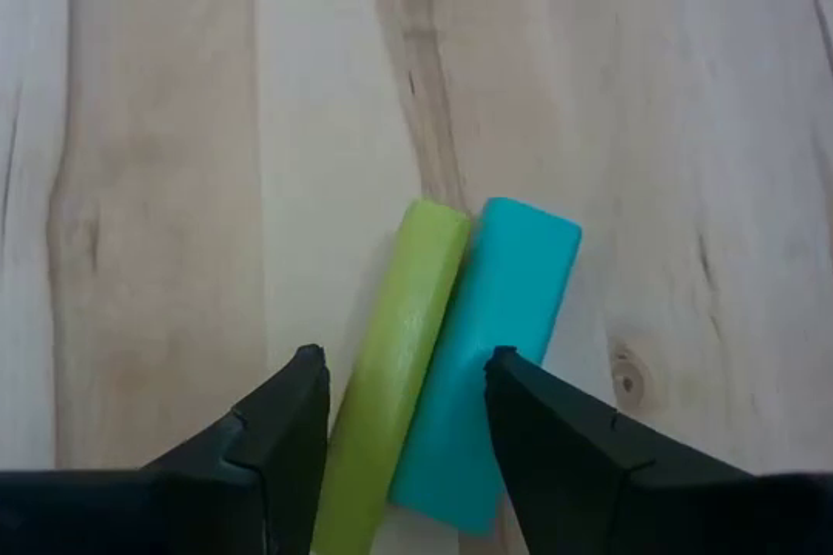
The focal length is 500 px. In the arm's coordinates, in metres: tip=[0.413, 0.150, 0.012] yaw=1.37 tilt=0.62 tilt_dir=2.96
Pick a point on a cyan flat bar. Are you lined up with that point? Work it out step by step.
Cyan flat bar: at (480, 327)
Where the gripper would land if it went straight down: (409, 369)
Error right in the picture ≈ 0.016 m
Error up in the picture ≈ 0.009 m
Picture right, in the arm's axes = (cos(yaw), sin(yaw)) = (cos(1.37), sin(1.37)) = (0.199, 0.980)
Picture up, in the arm's axes = (-sin(yaw), cos(yaw)) = (-0.980, 0.199)
Move = error right * picture right + error up * picture up = 0.016 * (0.199, 0.980) + 0.009 * (-0.980, 0.199) = (-0.006, 0.017) m
Goal = tip + move = (0.413, 0.150) + (-0.006, 0.017) = (0.407, 0.167) m
Length of the move = sqrt((-0.006)^2 + 0.017^2) = 0.018 m
Lined up (within 0.02 m)? 0.018 < 0.02, so yes
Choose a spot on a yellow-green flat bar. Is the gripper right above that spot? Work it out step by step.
Yellow-green flat bar: at (389, 370)
Where the gripper would land if it went straight down: (409, 369)
Error right in the picture ≈ -0.005 m
Error up in the picture ≈ -0.001 m
Picture right, in the arm's axes = (cos(yaw), sin(yaw)) = (cos(1.37), sin(1.37)) = (0.199, 0.980)
Picture up, in the arm's axes = (-sin(yaw), cos(yaw)) = (-0.980, 0.199)
Move = error right * picture right + error up * picture up = -0.005 * (0.199, 0.980) + (-0.001) * (-0.980, 0.199) = (0.000, -0.005) m
Goal = tip + move = (0.413, 0.150) + (0.000, -0.005) = (0.413, 0.145) m
Length of the move = sqrt(0.000^2 + (-0.005)^2) = 0.005 m
Lined up (within 0.02 m)? 0.005 < 0.02, so yes
